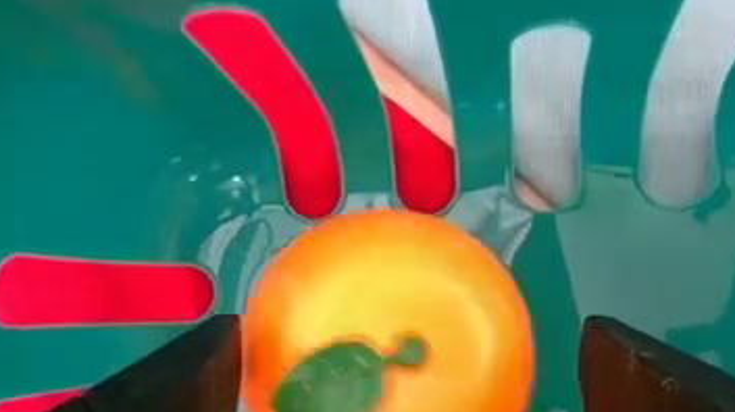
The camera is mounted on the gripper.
Operator: In image pixels, stepping by dx = x of the round orange fruit at (x=386, y=329) minus x of the teal tupperware moves you which way, right or left?
Robot: left
Operator: Which direction, left or right, would a camera pan that heads away from the teal tupperware?
Robot: left
Operator: After a quarter turn clockwise of the image, which of the round orange fruit at (x=386, y=329) or the teal tupperware lies closer to the left edge?
Robot: the round orange fruit
